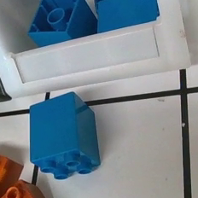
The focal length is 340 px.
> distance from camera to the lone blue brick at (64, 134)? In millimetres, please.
Approximately 192 mm
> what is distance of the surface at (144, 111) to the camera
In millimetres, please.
Approximately 214 mm
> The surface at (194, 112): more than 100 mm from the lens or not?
Yes
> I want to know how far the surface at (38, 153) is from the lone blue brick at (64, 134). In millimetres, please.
Approximately 19 mm
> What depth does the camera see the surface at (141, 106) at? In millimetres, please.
Approximately 216 mm
